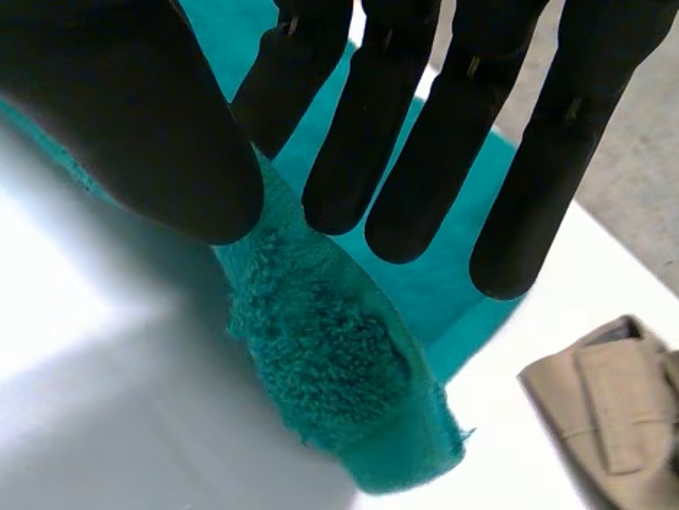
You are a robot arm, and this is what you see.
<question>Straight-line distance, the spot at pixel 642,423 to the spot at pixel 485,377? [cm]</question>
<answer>I'd say 6.6 cm.</answer>
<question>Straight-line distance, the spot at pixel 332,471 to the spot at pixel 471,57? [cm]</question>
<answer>I'd say 13.1 cm.</answer>
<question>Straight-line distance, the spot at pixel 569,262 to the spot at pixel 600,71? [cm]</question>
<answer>I'd say 33.6 cm.</answer>
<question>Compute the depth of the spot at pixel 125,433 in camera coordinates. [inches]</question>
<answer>That's 6.2 in.</answer>
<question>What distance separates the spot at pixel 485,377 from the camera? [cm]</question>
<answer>Around 26.2 cm.</answer>
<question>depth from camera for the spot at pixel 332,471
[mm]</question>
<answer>Its depth is about 184 mm.</answer>
